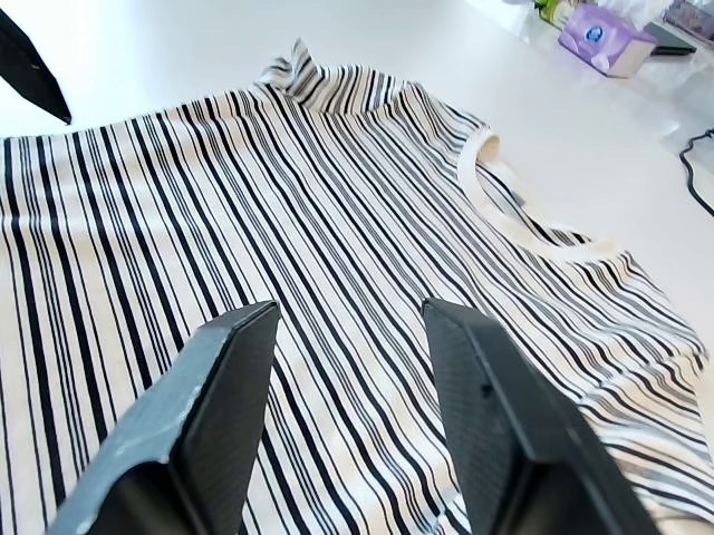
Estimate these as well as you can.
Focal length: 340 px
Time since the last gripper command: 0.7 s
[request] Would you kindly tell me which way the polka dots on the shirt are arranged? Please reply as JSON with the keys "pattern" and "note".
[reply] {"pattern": "stripes", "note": "The shirt has no polka dots; it has dark stripes on a cream background."}
[request] From the camera, how far is pixel 472,168? Round it.
[reply] approximately 29 cm
[request] Tell me which of pixel 409,224 and pixel 8,488 is more distant from the lens.
[reply] pixel 409,224
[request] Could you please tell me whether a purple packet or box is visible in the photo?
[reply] Yes, there is a purple one near the top right.
[request] In this picture, how far from the camera is pixel 558,29? Round it.
[reply] approximately 64 cm
[request] Checking: how far is the cream collar at 524,223 from my camera right now? Round it.
[reply] approximately 28 cm
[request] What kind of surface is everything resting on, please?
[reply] Everything is resting on a smooth white surface, like a tabletop.
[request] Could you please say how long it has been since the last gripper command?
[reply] 0.7 s
